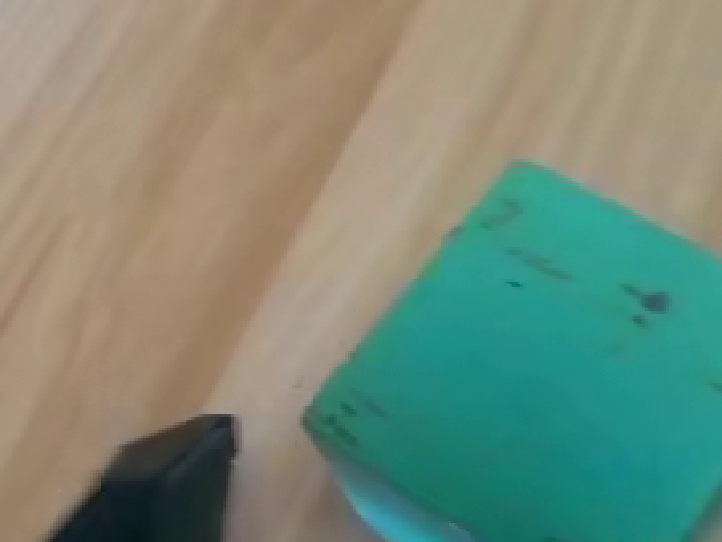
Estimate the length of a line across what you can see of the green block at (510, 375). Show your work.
Real span ≈ 3.9 cm
Edges: (393, 301), (713, 505)
Apparent span = sqrt((713 - 393)^2 + (505 - 301)^2) = 379 px
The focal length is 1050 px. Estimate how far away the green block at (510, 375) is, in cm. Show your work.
Distance from the camera = focal length * real span / apparent span = 1050 * 3.9 / 379 = 10.8 cm
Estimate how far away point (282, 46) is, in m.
0.182
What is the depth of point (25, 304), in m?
0.167
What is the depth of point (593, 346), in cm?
10.6
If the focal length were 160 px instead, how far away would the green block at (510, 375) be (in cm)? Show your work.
Distance from the camera = focal length * real span / apparent span = 160 * 3.9 / 379 = 1.6 cm
